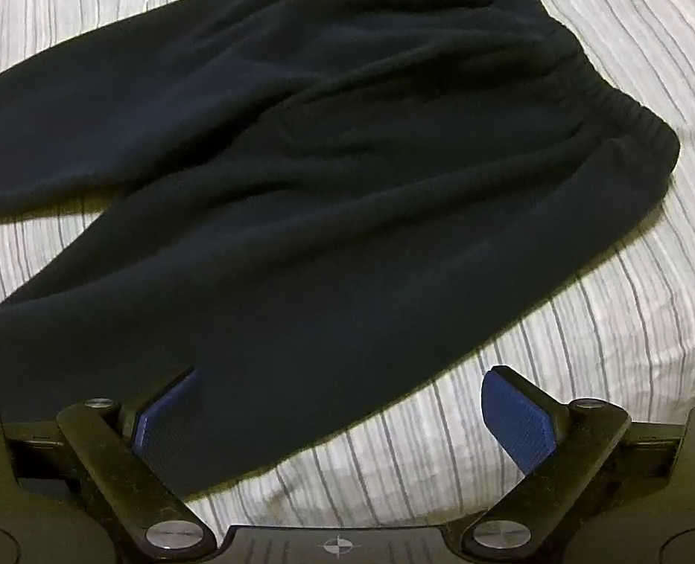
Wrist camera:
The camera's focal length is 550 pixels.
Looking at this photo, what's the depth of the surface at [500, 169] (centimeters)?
It's 31 centimeters away.

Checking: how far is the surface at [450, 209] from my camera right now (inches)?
12 inches.

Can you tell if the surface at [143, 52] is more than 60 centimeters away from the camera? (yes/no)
No

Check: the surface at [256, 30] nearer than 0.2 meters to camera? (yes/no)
No

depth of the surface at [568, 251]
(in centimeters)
About 28 centimeters from the camera.

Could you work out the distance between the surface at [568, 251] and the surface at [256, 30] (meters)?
Estimated: 0.25 meters.

